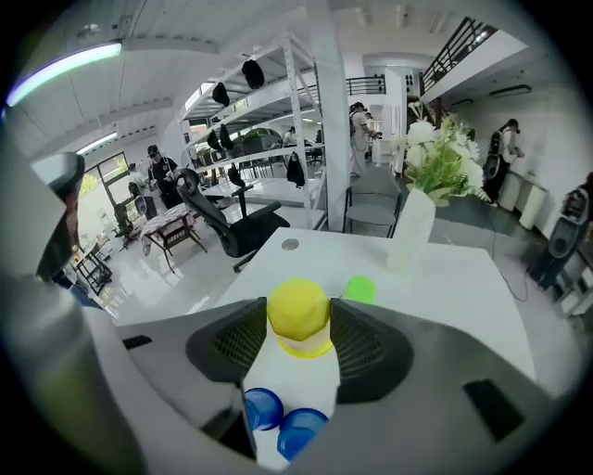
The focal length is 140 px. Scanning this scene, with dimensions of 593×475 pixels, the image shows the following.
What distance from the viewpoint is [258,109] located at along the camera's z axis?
3.041 ft

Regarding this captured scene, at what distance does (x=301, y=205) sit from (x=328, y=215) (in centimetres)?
63.2

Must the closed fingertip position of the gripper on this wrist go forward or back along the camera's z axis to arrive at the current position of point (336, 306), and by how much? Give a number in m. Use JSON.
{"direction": "back", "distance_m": 0.019}

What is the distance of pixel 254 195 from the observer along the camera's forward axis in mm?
1460

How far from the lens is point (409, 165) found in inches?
8.14

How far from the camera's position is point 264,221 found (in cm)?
101.1

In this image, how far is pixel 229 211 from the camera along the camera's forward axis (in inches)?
93.07

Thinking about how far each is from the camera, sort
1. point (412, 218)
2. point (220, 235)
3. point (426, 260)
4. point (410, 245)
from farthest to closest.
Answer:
1. point (220, 235)
2. point (426, 260)
3. point (410, 245)
4. point (412, 218)

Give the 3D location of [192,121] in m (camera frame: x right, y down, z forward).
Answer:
(-3.811, -3.936, 3.437)

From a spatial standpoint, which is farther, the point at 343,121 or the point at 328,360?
the point at 343,121

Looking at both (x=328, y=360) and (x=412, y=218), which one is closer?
(x=328, y=360)

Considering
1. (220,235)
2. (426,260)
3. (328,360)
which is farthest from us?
(220,235)

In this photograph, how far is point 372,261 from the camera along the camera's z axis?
346 mm

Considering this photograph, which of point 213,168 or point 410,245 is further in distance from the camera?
point 213,168

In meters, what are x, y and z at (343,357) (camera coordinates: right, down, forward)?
(0.030, 0.085, 0.074)

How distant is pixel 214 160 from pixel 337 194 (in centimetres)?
162.2

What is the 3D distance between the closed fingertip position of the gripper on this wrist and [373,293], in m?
0.17

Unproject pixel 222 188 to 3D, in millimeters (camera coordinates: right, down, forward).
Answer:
(-1166, -669, 1920)

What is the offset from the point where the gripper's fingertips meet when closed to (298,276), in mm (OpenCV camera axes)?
(5, 56, 237)

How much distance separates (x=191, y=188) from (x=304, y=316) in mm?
974

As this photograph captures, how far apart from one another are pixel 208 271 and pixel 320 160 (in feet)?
14.41

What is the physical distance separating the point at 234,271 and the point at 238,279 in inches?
47.83

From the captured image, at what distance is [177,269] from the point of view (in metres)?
1.52

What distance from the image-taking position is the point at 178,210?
58.13 inches

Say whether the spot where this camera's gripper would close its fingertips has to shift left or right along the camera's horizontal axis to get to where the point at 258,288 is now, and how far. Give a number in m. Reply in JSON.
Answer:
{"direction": "left", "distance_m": 0.093}

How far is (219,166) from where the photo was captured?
145.4 cm

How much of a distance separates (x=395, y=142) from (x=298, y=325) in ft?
11.38
